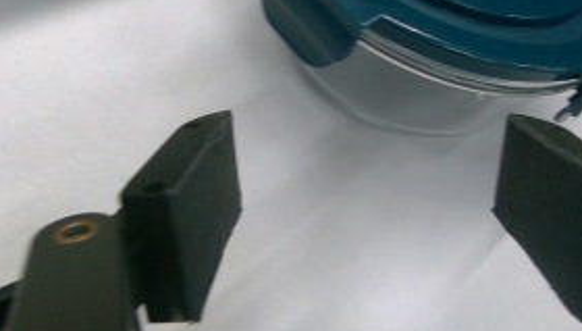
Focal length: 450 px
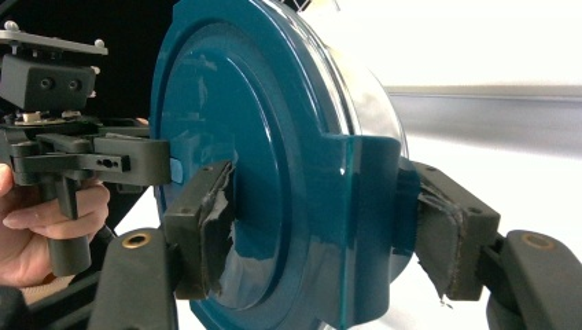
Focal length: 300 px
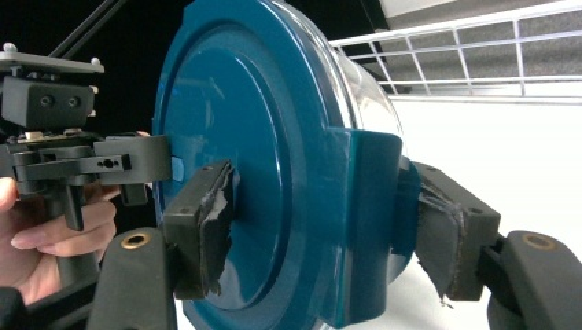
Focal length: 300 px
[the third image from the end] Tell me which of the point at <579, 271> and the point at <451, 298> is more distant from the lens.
the point at <451, 298>

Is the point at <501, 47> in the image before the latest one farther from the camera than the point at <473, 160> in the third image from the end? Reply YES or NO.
YES

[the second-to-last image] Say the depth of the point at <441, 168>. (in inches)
8.7 inches

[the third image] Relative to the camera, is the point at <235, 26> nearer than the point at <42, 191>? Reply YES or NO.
YES

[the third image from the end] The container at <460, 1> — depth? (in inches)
5.1 inches

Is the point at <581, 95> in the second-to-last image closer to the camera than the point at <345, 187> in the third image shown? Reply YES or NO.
NO

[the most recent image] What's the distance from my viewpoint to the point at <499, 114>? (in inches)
14.2 inches

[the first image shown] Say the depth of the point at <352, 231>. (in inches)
6.5 inches

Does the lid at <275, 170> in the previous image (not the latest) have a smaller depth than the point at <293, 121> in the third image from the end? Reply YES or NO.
YES

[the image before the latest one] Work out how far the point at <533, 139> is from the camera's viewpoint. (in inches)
7.7 inches

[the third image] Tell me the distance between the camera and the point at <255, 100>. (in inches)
3.4 inches

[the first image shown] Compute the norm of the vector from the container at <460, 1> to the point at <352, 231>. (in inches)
3.4 inches

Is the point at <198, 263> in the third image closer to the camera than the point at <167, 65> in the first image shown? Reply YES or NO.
YES

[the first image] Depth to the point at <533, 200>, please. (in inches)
3.7 inches

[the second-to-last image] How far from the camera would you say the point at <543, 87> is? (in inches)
7.9 inches

